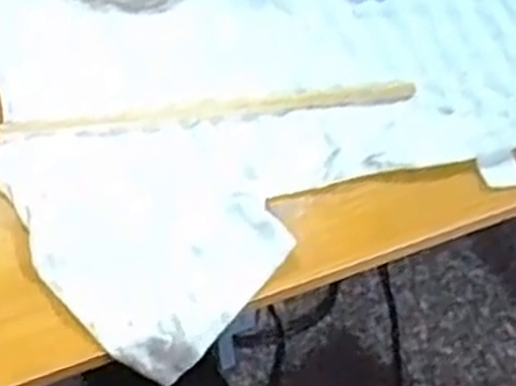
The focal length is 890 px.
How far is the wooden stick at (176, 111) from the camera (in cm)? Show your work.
Edges: (0, 129), (415, 90)
True span: about 22.0 cm
Span in pixels = sqrt((415 - 0)^2 + (129 - 90)^2) = 417 px
Depth = focal length * true span / span in pixels = 890 * 22.0 / 417 = 47.0 cm
